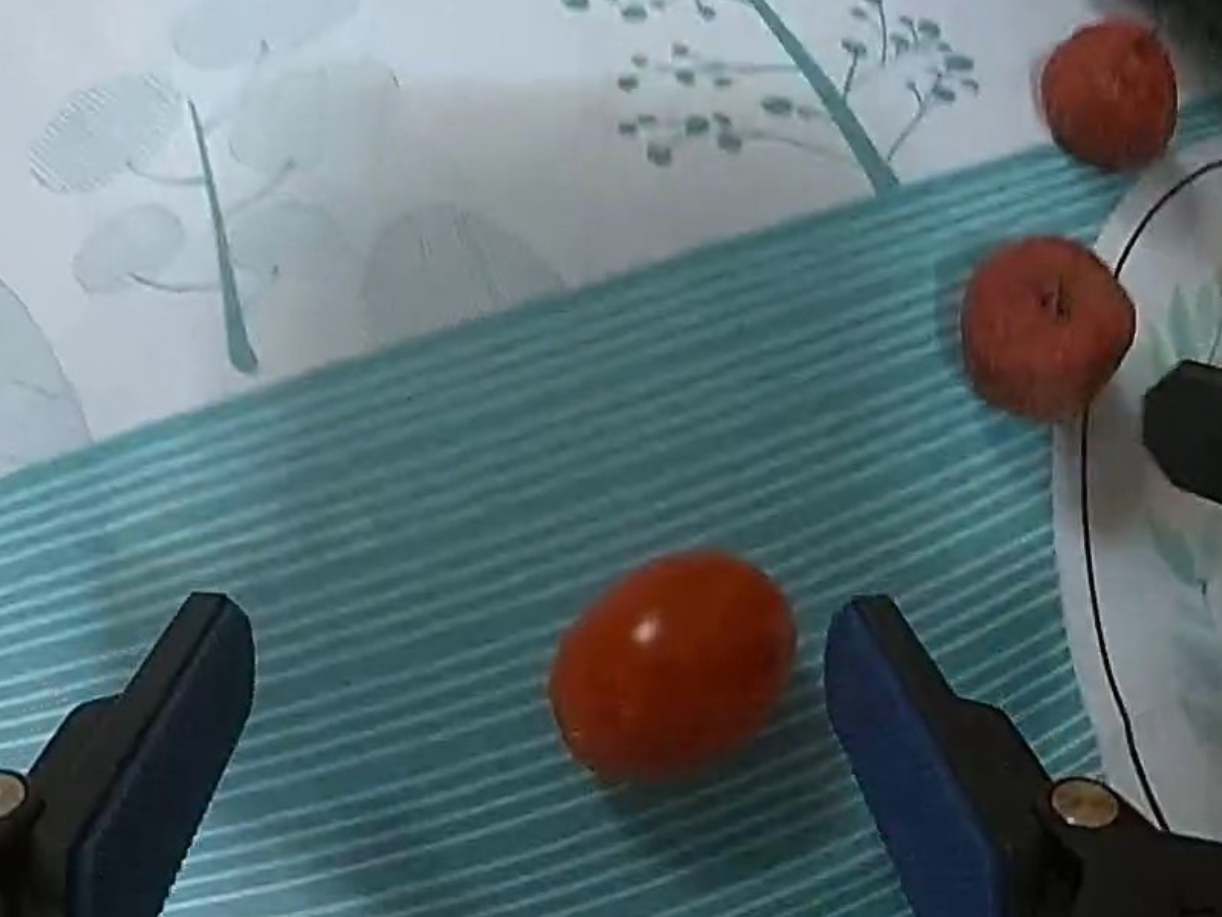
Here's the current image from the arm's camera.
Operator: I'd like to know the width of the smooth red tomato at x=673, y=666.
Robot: Looks like 3.5 cm.
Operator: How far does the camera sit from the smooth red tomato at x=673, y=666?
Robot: It's 11.5 cm away.
